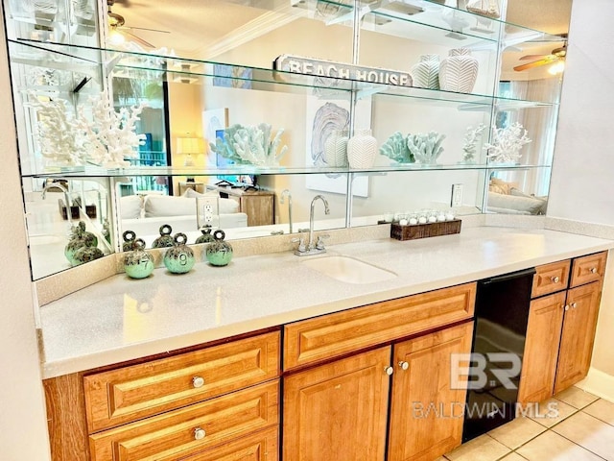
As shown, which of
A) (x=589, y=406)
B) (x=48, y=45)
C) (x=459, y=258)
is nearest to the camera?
(x=48, y=45)

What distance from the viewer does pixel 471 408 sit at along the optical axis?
75.7 inches

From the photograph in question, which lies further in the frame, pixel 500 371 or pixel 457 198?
pixel 457 198

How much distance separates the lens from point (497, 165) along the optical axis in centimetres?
280

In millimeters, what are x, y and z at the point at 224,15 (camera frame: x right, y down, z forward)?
(-447, -1169, 2264)

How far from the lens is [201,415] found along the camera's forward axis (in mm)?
1194

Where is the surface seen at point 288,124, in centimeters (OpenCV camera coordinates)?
(-10, -58, 227)

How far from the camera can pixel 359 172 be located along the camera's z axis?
2160mm

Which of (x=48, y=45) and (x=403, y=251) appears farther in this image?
(x=403, y=251)

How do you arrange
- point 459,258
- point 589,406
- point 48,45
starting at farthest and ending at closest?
point 589,406, point 459,258, point 48,45

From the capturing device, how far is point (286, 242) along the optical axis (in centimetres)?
207

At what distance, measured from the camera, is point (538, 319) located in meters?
2.11

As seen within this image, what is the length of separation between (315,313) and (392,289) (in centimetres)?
33

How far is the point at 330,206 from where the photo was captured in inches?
95.2

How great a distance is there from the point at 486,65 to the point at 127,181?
2.38 m

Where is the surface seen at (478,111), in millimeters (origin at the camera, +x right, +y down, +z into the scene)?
(1159, -802, 2811)

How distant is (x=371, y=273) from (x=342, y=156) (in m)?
0.69

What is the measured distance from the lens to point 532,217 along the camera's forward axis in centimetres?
279

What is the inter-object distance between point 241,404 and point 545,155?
2.51m

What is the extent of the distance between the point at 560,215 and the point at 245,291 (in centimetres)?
225

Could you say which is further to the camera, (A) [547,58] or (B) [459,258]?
(A) [547,58]

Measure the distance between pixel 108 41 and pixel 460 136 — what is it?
86.2 inches

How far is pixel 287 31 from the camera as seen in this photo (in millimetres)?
2408
